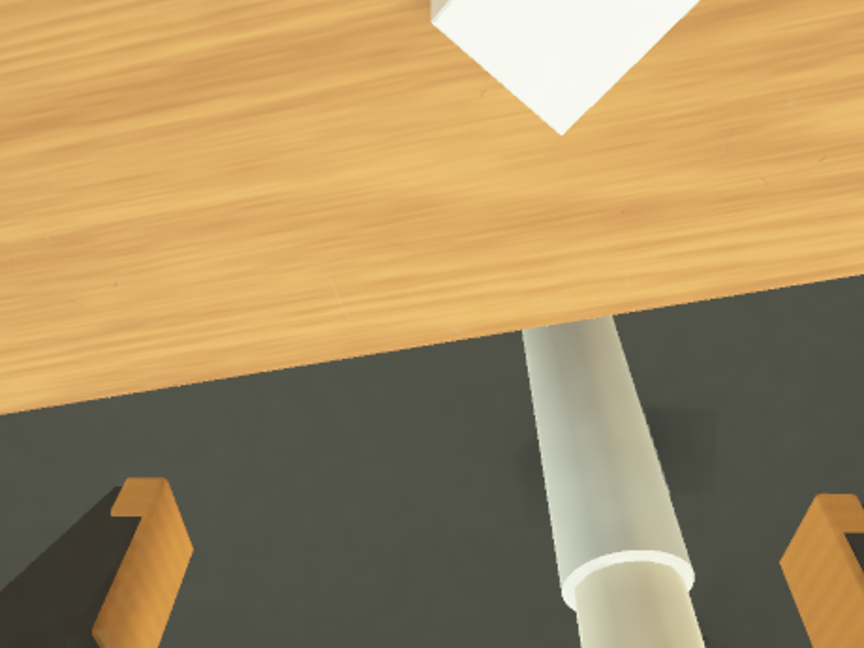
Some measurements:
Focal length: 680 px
Check whether the surface at (536, 205) sits less than 10cm away from the jaw tips. True or false?
False
How far does the TCP still need to travel forward to reach the level of the surface at (25, 211) in cm? Roughly is fine. Leave out the unit.
18
Lateral offset direction of the surface at (25, 211) relative to the TCP: left or right?
left
